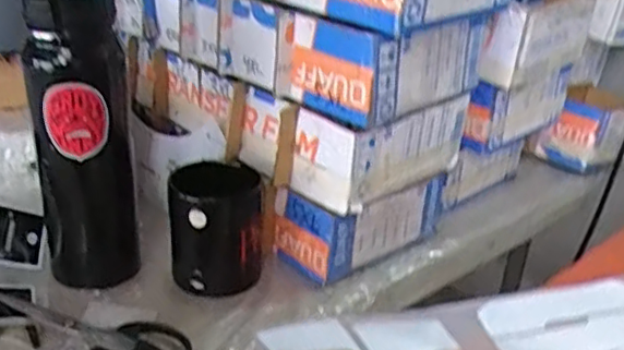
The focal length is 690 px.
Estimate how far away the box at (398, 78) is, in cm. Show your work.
Endpoints: (287, 71), (477, 75)
Real span: about 16.5 cm
Apparent span = sqrt((477 - 287)^2 + (75 - 71)^2) = 190 px
Depth = focal length * real span / apparent span = 690 * 16.5 / 190 = 59.9 cm
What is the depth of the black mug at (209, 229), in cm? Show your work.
Endpoints: (215, 161), (215, 297)
Real span: about 12.4 cm
Apparent span = 297 - 161 = 136 px
Depth = focal length * real span / apparent span = 690 * 12.4 / 136 = 62.9 cm
